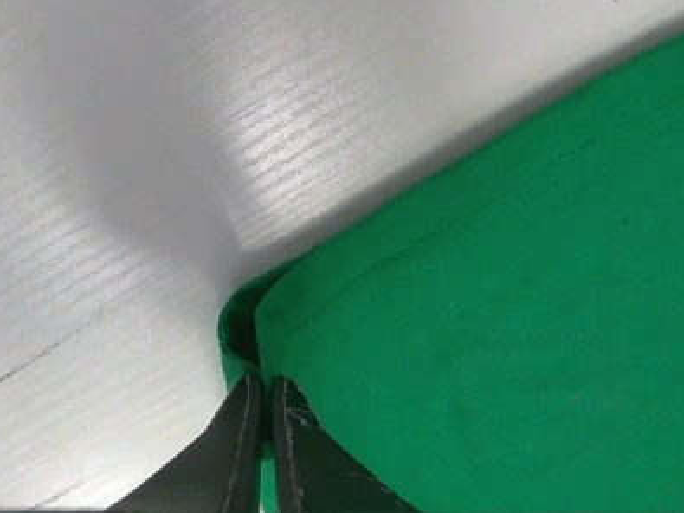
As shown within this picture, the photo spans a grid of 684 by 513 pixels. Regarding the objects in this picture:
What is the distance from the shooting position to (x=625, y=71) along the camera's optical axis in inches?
5.99

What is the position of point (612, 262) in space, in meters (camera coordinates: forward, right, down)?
(0.181, 0.069, 0.002)

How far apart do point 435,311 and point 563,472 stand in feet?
0.30

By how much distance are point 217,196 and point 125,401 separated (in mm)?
60

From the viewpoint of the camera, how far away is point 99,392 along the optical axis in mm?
159

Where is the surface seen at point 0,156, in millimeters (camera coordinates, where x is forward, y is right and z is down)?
(125, -67, -20)

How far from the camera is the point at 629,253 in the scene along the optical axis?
181 mm

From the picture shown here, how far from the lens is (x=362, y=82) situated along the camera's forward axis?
0.454 feet

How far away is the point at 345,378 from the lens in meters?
0.18

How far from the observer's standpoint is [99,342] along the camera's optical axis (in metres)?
0.15

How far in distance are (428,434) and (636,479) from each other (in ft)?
0.30

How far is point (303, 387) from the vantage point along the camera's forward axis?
0.17 meters

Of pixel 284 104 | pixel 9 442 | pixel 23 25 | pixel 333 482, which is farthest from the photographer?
pixel 9 442

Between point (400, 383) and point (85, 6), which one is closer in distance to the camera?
point (85, 6)

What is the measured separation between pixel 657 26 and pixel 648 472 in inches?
6.15

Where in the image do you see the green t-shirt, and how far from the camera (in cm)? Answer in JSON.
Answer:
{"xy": [548, 337], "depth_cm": 19.0}

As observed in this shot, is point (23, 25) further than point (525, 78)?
No

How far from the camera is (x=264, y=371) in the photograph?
0.536 feet
